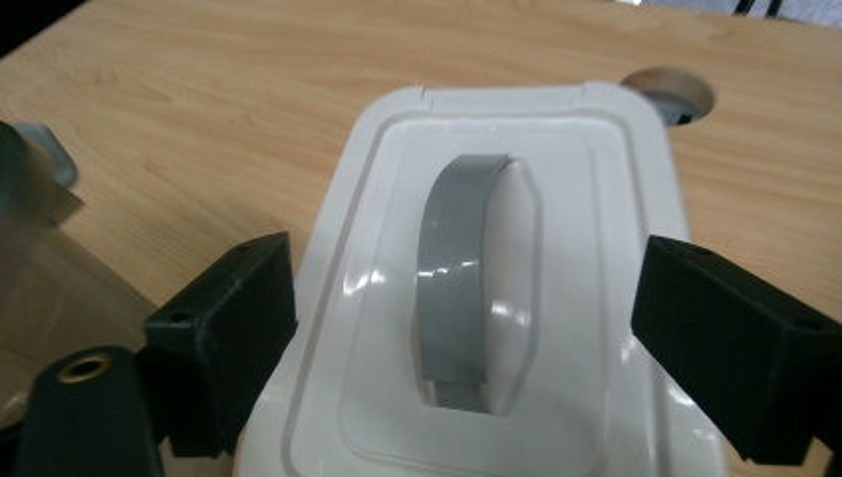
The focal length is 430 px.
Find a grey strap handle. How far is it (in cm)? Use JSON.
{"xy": [451, 313], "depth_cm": 15.0}
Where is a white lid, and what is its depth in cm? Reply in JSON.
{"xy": [592, 416], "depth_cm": 15.7}
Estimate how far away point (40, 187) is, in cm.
7.6
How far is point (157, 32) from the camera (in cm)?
38.3
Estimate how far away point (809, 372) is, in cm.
6.2
